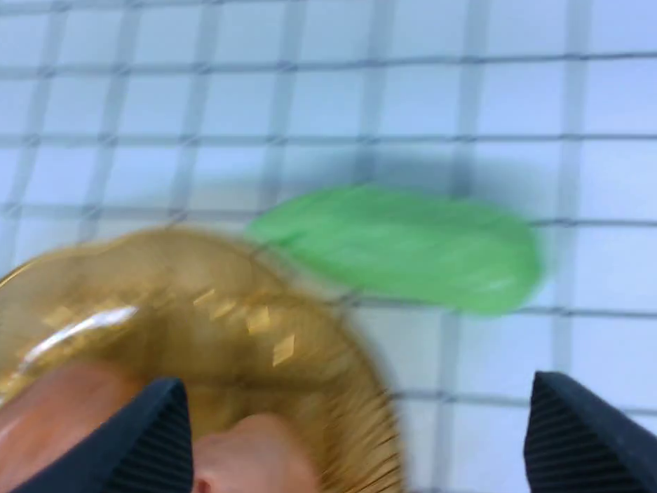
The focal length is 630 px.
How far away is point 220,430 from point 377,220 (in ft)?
0.402

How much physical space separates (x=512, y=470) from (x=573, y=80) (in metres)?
0.176

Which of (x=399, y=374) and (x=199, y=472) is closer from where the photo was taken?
(x=199, y=472)

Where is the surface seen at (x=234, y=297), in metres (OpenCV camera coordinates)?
(-0.042, 0.023, 0.286)

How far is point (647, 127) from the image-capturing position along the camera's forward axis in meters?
0.282

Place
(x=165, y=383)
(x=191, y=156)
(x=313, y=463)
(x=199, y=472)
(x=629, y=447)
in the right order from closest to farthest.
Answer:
(x=629, y=447)
(x=165, y=383)
(x=199, y=472)
(x=313, y=463)
(x=191, y=156)

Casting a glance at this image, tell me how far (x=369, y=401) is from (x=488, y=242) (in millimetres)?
83

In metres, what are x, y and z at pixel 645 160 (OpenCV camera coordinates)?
(0.139, -0.037, 0.279)

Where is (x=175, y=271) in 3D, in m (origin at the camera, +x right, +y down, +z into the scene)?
(-0.065, 0.011, 0.273)

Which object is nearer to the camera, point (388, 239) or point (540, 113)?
point (388, 239)

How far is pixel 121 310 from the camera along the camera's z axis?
0.310m

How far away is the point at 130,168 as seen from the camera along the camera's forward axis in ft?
1.089

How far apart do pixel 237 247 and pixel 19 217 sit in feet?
0.472

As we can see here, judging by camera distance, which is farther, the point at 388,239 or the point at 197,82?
the point at 197,82

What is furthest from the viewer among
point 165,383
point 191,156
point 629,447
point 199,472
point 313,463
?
point 191,156

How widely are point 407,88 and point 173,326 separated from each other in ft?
0.529

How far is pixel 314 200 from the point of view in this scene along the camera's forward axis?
26.8 cm

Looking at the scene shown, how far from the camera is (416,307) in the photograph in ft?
0.937

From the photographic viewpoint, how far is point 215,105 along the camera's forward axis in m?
0.330

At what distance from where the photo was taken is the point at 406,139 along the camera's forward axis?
30.5 cm

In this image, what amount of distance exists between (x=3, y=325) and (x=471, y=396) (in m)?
0.220

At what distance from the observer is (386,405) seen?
262mm

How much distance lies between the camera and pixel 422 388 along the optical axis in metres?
0.277
